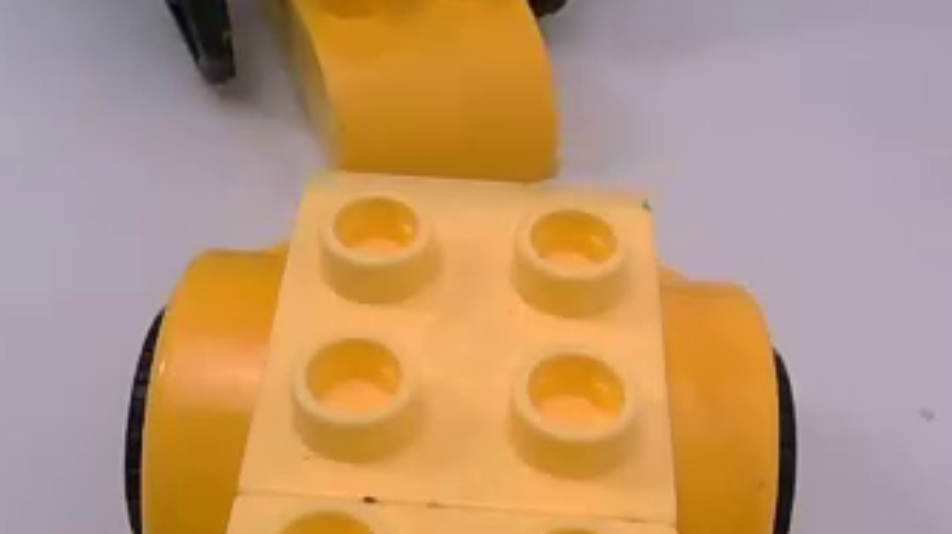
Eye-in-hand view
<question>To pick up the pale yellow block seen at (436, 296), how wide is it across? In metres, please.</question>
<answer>0.030 m.</answer>
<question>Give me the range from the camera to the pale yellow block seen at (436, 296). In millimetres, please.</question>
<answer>90 mm.</answer>
